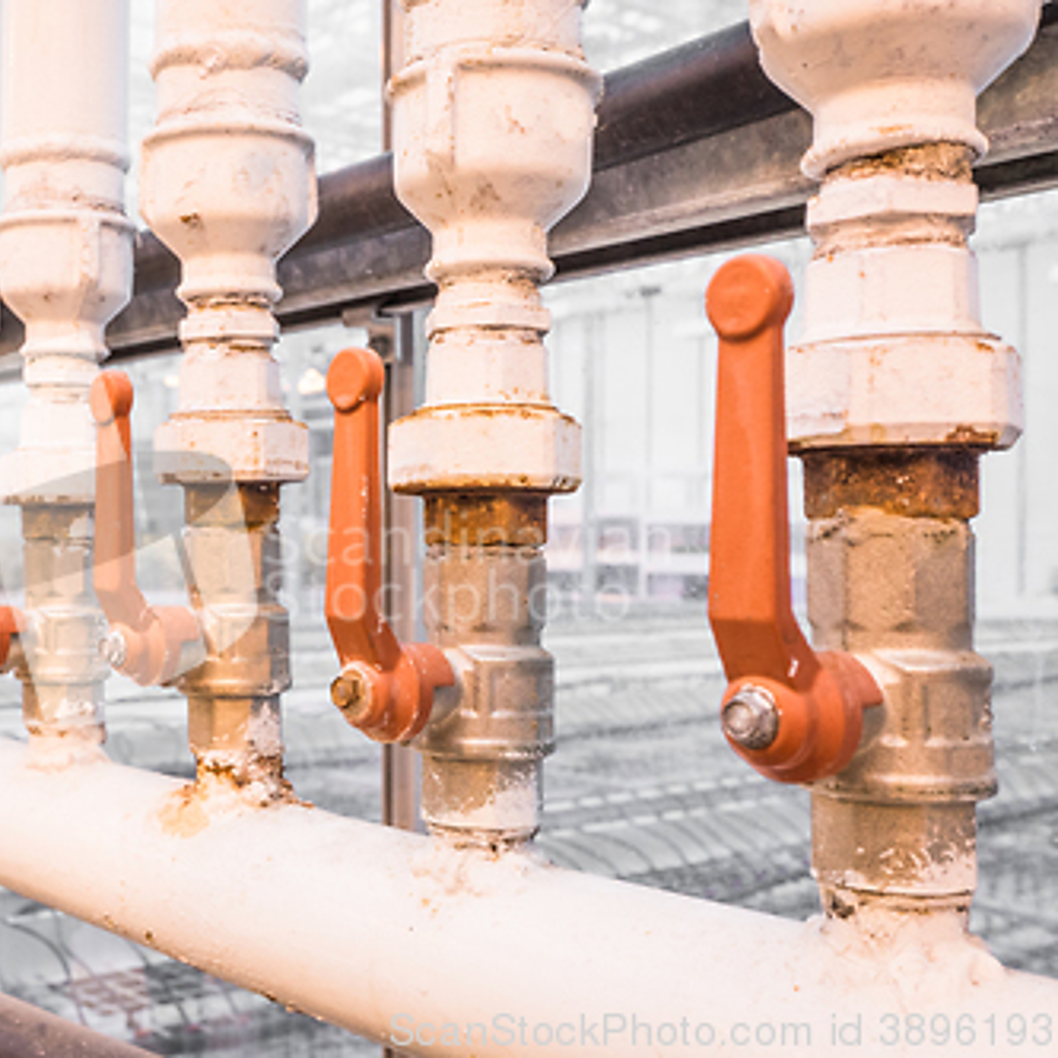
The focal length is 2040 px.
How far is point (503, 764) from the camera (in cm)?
61.3
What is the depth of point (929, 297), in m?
0.499
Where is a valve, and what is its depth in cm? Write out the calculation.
Position in the image: (751, 554)
Edge pixels: (732, 262), (795, 776)
Size in pixels = √((795 − 732)² + (776 − 262)²) = 518 px
Real size ≈ 12.5 cm
Distance = focal length × real size / size in pixels = 2040 × 12.5 / 518 = 49.2 cm
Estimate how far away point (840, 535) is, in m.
0.519
